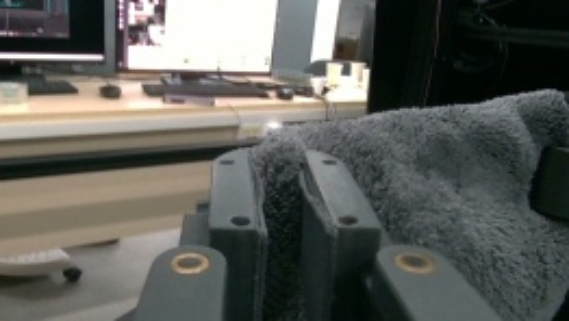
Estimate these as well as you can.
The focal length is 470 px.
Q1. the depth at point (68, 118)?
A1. 3.9 ft

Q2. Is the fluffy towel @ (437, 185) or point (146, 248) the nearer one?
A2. The fluffy towel @ (437, 185)

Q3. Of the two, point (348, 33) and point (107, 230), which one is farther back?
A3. Point (348, 33)

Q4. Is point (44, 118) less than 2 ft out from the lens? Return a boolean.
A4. False

